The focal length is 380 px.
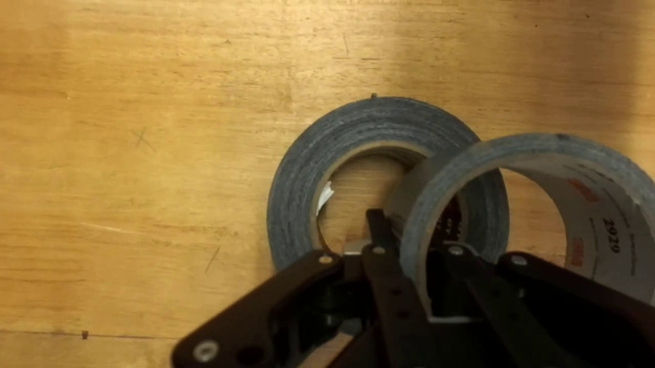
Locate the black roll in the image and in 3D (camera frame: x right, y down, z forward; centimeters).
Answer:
(289, 204), at (-2.1, 1.0, 19.7)

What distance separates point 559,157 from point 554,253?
0.143m

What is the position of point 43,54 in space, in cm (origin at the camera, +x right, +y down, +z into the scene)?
(-18.2, -8.4, 24.0)

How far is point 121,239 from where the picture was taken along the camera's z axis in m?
0.242

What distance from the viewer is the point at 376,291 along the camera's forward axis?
98 mm

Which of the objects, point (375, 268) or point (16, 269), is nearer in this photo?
point (375, 268)

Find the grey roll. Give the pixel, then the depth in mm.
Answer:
(588,204), 161 mm

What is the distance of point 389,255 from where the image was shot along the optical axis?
0.126 m

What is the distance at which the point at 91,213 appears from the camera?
0.242 m

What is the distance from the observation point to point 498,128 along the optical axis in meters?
0.245

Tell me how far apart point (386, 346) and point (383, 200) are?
0.564 ft

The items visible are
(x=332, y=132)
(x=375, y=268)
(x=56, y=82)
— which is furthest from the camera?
(x=56, y=82)

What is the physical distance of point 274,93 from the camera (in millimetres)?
243

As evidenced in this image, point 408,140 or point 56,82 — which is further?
point 56,82

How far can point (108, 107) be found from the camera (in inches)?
9.50

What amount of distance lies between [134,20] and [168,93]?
0.168ft

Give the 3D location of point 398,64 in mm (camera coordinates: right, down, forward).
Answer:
(45, -79, 244)

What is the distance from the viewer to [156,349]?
24.3 cm

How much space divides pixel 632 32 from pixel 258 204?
0.269 metres
